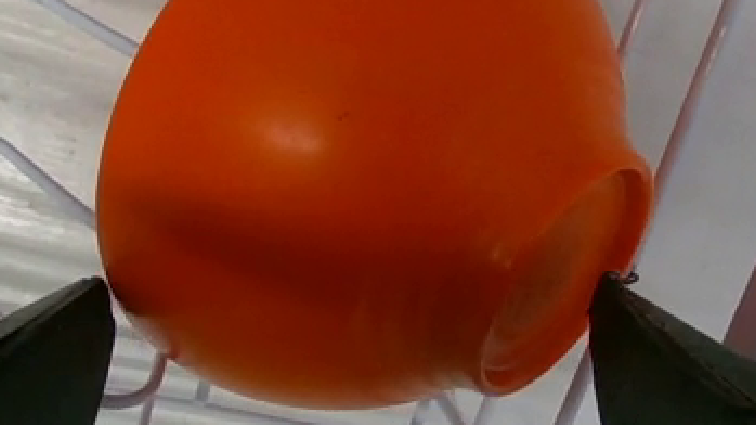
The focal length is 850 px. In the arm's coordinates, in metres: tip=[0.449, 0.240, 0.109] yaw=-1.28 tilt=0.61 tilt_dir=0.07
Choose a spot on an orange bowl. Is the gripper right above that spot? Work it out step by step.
Orange bowl: at (375, 185)
Where the gripper would land: (346, 303)
Error right in the picture ≈ 0.003 m
Error up in the picture ≈ 0.026 m
Picture right, in the arm's axes = (cos(yaw), sin(yaw)) = (cos(-1.28), sin(-1.28)) = (0.287, -0.958)
Picture up, in the arm's axes = (-sin(yaw), cos(yaw)) = (0.958, 0.287)
Move = error right × picture right + error up × picture up = 0.003 × (0.287, -0.958) + 0.026 × (0.958, 0.287) = (0.026, 0.005) m
New position = tip + move = (0.449, 0.240) + (0.026, 0.005) = (0.475, 0.245) m
Length of the move = √(0.026² + 0.005²) = 0.026 m
Lined up (within 0.02 m)? 0.026 ≥ 0.02, so no
